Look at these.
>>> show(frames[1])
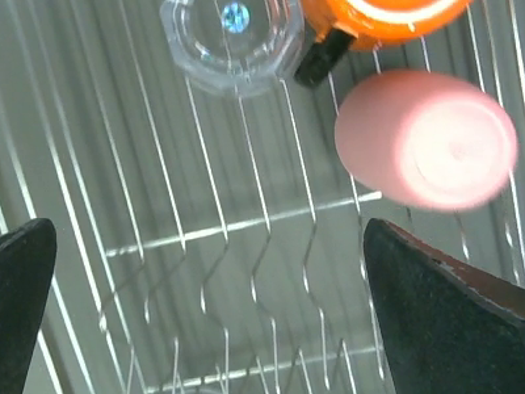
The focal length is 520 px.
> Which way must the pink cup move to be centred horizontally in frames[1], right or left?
left
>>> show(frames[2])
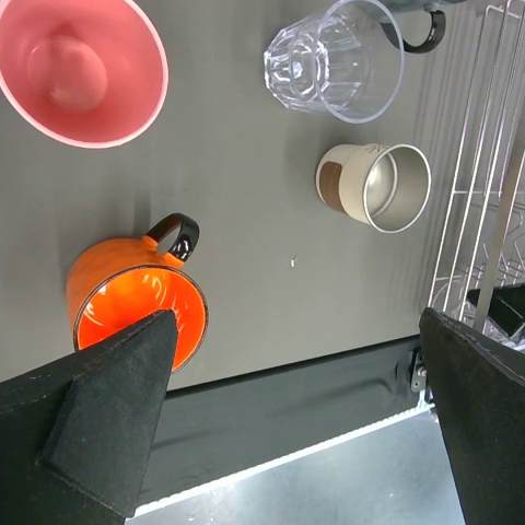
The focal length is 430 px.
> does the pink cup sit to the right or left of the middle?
left
